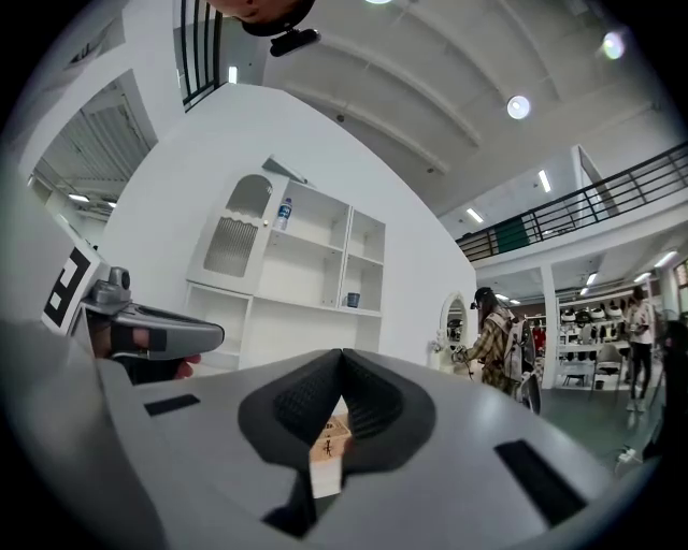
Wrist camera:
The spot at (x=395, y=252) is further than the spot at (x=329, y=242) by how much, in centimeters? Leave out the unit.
23
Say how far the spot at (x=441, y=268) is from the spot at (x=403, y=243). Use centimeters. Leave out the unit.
62
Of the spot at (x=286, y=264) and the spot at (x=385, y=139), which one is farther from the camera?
spot at (x=385, y=139)
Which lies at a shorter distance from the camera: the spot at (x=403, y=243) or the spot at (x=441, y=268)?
spot at (x=403, y=243)
